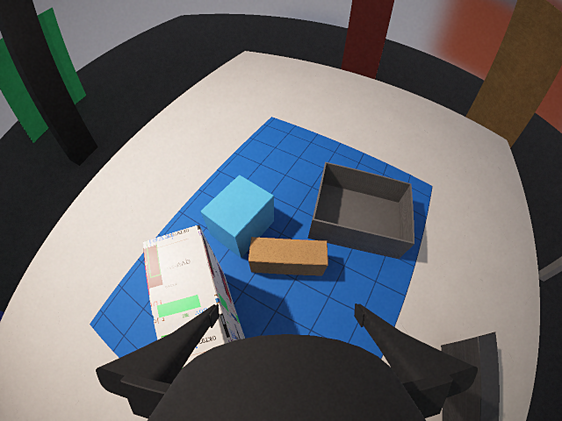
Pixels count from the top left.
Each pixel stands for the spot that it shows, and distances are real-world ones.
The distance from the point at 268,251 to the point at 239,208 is 2.3 in.
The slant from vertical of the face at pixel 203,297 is 90 deg.
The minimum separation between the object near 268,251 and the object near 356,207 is 0.7 in.
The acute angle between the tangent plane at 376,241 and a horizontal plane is 90 deg.
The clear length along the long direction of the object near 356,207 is 5.0 in.
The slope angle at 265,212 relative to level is 90 deg.
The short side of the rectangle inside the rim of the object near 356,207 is 3.7 in.
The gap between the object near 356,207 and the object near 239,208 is 2.0 in.
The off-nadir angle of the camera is 34 deg.
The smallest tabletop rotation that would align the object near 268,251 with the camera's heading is 89 deg.
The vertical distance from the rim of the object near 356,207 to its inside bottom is 1.8 in.
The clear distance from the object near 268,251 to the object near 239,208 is 0.2 in.
